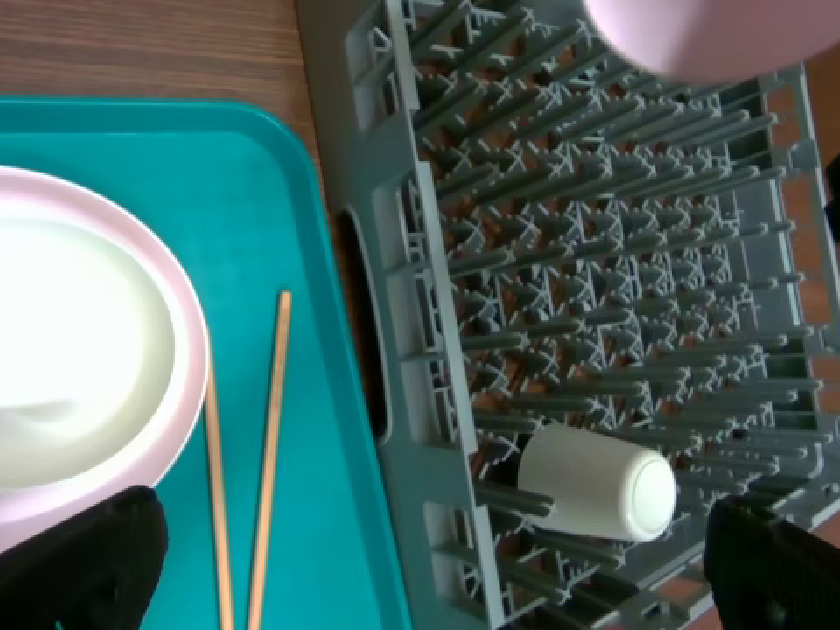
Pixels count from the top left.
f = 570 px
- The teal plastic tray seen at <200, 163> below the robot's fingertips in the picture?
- No.
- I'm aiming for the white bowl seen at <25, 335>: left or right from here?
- Left.
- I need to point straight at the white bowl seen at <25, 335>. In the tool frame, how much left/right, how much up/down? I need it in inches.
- Left: 8.0 in; down: 2.3 in.
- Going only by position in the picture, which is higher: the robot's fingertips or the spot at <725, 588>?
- The robot's fingertips.
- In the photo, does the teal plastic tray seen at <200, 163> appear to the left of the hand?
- Yes.
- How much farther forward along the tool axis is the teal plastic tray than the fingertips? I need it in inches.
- 10.8 in.
